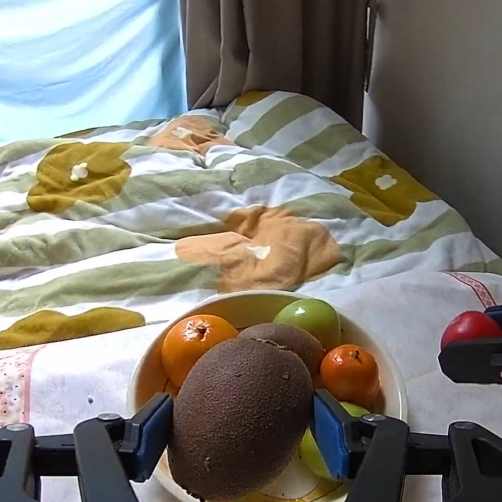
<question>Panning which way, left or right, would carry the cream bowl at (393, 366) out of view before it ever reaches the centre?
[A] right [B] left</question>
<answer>[B]</answer>
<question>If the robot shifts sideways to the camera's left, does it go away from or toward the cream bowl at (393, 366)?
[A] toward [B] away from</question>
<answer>[B]</answer>
